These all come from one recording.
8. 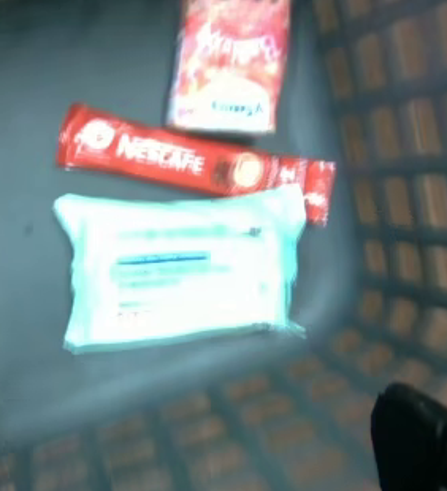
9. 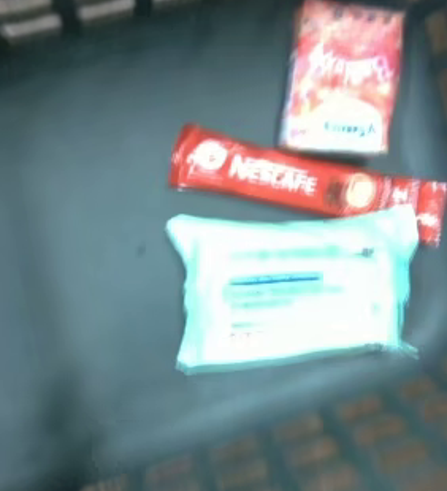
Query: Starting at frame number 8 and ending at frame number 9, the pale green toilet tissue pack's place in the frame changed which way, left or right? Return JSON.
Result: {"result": "right"}
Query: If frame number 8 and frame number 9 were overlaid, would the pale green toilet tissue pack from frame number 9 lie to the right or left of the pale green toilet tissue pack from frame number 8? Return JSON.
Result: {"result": "right"}
